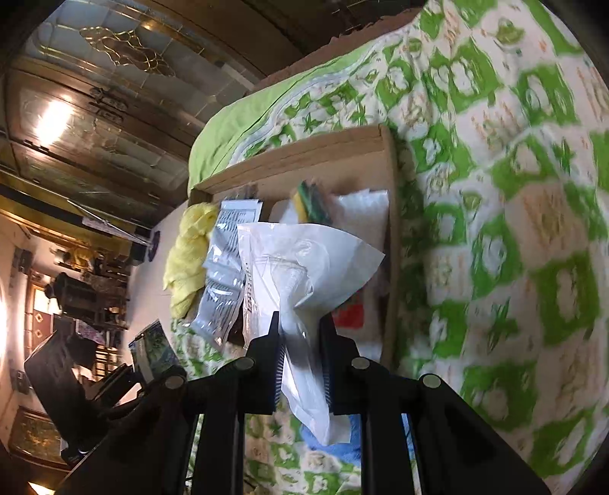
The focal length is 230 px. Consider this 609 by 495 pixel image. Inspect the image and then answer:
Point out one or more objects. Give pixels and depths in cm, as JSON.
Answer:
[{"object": "white plastic pouch", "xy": [305, 267], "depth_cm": 10.2}]

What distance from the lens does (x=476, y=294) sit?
111 mm

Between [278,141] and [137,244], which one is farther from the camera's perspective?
[137,244]

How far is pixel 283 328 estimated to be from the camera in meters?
0.099

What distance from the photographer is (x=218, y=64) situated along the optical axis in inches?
27.64

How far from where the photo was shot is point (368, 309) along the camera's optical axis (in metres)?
0.149

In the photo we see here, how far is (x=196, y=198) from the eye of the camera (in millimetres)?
291

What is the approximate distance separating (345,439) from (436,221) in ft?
0.471

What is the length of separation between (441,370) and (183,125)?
1419 mm

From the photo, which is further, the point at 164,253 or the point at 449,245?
the point at 164,253

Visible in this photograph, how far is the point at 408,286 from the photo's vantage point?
14.0 centimetres

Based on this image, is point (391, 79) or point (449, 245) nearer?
point (449, 245)

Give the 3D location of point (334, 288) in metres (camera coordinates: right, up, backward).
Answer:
(0.013, -0.013, -0.097)

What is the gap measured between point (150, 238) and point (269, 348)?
2.609 meters

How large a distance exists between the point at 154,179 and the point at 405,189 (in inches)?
72.90

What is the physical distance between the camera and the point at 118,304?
2.189 meters

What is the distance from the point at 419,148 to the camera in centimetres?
14.7

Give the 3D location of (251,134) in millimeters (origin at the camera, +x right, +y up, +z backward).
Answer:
(-68, 163, -277)
